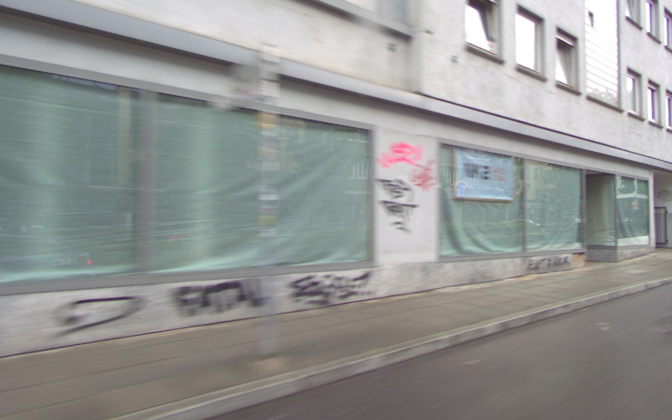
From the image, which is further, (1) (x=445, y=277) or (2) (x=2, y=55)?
(1) (x=445, y=277)

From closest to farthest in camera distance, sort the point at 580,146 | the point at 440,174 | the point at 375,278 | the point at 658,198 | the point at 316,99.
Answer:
the point at 316,99, the point at 375,278, the point at 440,174, the point at 580,146, the point at 658,198

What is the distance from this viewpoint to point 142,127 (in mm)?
5441

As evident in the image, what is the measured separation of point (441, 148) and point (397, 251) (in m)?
2.04

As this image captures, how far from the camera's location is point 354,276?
7.20 meters

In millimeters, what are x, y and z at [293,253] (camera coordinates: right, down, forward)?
(-573, 571, 6587)

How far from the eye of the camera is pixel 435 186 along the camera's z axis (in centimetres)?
852

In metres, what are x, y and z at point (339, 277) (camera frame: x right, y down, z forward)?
(0.05, 0.94, 7.02)

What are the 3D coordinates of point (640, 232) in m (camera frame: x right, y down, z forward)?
(9.31, 0.67, 14.55)

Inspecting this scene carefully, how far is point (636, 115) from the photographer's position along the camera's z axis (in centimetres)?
1417

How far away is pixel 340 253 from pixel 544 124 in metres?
6.41

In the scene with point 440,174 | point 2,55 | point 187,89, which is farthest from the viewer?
point 440,174

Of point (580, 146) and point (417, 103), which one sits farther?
point (580, 146)

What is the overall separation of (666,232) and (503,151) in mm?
12247

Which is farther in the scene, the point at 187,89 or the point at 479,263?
the point at 479,263

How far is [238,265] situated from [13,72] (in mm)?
3021

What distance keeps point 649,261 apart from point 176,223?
12754 mm

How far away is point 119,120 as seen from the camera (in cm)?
529

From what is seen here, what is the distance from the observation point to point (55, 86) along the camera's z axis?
499 cm

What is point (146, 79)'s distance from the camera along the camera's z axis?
5.43 metres

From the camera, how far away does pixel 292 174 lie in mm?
6740

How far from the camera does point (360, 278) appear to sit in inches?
289

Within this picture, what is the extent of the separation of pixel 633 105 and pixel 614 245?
4.23 m
